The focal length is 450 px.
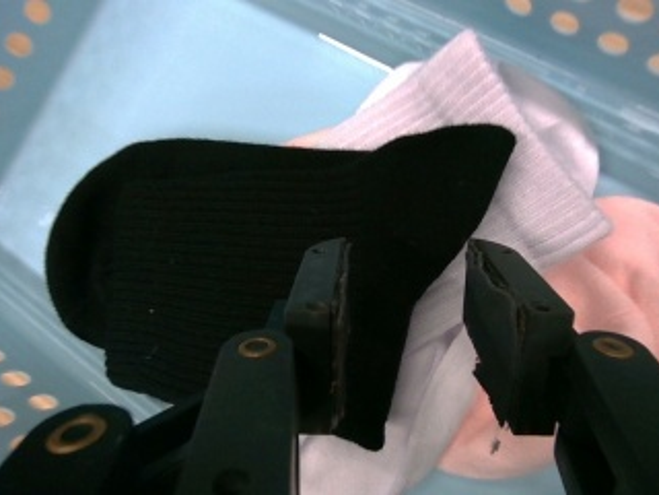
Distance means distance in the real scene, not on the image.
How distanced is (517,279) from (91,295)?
15.6 centimetres

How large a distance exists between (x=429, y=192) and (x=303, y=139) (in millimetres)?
60

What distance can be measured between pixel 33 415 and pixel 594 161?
0.657 feet

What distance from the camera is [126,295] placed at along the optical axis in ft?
0.52

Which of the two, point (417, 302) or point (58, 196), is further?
point (58, 196)

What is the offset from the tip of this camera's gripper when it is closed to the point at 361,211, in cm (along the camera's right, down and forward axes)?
(-0.9, -1.7, 1.5)

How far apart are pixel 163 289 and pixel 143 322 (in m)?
0.01

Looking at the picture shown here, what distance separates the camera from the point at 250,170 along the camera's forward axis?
5.76 inches

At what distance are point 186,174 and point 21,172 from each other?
9.6cm

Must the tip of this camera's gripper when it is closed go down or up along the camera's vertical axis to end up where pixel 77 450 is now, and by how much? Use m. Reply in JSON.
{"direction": "down", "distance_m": 0.017}

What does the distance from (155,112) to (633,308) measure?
186 millimetres

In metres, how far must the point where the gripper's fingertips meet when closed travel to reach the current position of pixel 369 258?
0.01

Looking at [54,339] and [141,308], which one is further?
[54,339]

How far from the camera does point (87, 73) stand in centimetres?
20.0

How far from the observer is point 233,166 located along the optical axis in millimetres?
150

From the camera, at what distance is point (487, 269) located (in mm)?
88

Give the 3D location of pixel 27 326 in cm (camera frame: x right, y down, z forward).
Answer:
(-12.4, 3.3, 19.5)

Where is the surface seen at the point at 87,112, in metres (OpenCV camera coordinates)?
(-0.102, -0.057, 0.199)

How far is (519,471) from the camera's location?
12.5cm

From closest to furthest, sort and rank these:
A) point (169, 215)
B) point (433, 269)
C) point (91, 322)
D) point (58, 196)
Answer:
point (433, 269) → point (169, 215) → point (91, 322) → point (58, 196)

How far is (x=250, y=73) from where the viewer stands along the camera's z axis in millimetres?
179

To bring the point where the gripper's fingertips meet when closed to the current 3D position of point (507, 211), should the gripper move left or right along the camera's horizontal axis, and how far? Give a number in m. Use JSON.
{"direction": "right", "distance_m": 0.031}

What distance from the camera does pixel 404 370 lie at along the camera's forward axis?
0.13m

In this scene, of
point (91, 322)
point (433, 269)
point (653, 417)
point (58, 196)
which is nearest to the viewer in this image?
point (653, 417)

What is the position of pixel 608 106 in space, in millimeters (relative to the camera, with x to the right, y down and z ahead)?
(90, -45, 136)

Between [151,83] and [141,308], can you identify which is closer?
[141,308]

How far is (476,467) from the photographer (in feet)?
0.43
